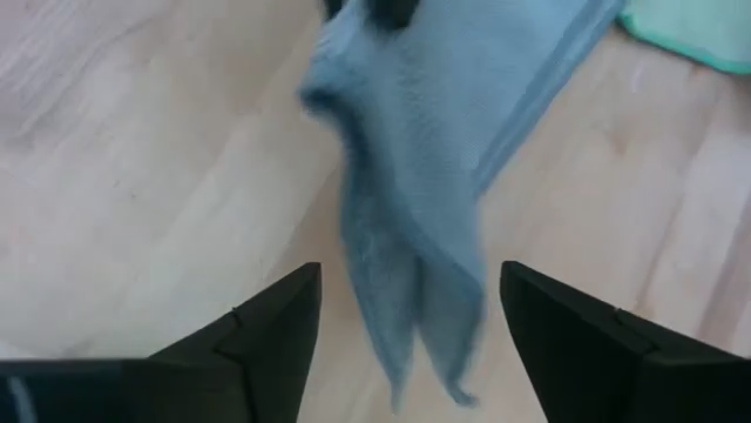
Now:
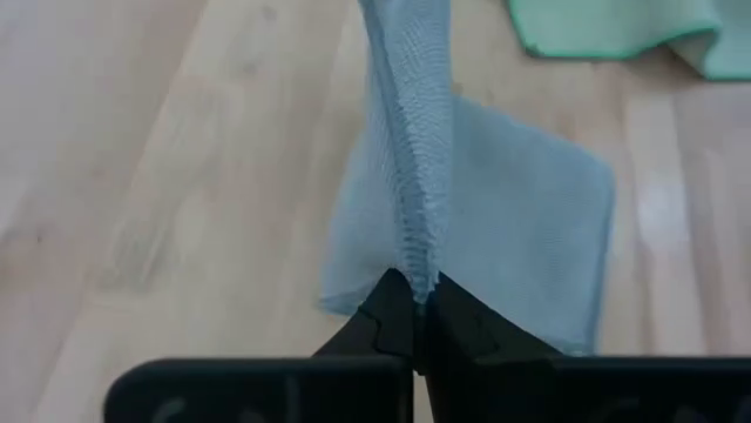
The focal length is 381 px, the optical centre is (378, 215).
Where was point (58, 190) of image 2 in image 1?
out of view
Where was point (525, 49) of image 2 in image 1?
[620, 13]
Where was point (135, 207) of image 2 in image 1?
[37, 34]
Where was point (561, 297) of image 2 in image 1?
hidden
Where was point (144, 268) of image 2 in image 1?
[27, 116]
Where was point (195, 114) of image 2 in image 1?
out of view
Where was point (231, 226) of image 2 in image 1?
[155, 103]
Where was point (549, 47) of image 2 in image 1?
[653, 21]
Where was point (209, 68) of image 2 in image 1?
out of view
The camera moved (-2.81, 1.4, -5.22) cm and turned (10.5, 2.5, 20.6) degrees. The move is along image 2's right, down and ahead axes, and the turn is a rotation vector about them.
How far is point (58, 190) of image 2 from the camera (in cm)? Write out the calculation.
Same point in image 1: out of view, so can't triangulate
Depth ≈ 20.6 cm
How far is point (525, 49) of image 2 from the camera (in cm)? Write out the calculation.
Same point in image 1: (620, 13)
Lens distortion: small
Without the rotation = (620, 13) rotated by (-10.5, -2.5, -20.6) degrees = (513, 38)
Parallax in x = 513 − 525 = -12 px
Pixels from centre = 513 − 378 = 135 px
Depth = (focal length × move right − pixels from centre × move ahead) / parallax = (381 × (-2.81) − 135 × (-5.22)) / (-12) = (-1070.61 − (-704.7)) / (-12) = -365.91 / (-12) = 30.5 cm
